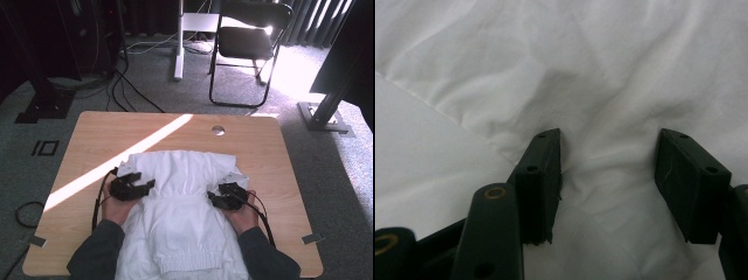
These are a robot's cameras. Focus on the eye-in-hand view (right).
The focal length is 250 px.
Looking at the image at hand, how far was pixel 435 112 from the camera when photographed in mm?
142

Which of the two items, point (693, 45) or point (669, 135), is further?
point (693, 45)

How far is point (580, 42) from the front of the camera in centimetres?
12.3

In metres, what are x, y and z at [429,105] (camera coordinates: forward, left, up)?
(0.144, 0.071, 0.019)

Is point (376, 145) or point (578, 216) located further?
point (376, 145)

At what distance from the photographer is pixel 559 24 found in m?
0.127

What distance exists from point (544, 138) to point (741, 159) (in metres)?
0.086

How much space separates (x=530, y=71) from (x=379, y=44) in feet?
0.355

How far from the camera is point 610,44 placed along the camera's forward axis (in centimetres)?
12.2

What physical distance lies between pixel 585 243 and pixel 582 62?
3.19 inches

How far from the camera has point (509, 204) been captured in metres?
0.066

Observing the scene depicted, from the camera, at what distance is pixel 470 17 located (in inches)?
5.57

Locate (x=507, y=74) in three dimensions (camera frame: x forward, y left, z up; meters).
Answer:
(0.132, 0.027, 0.033)

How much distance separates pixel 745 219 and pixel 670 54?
0.099 meters

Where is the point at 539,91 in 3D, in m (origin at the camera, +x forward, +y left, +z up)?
(0.122, 0.010, 0.023)

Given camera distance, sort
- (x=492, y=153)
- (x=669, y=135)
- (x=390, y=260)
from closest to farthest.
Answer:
(x=390, y=260) → (x=669, y=135) → (x=492, y=153)

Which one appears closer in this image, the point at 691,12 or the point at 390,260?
the point at 390,260

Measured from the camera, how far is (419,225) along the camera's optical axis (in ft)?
0.421

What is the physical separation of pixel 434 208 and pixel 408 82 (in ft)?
0.255

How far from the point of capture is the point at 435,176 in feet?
0.460

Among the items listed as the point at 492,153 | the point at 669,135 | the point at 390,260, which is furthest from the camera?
the point at 492,153

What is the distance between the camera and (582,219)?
10.4 centimetres

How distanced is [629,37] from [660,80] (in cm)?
2.7
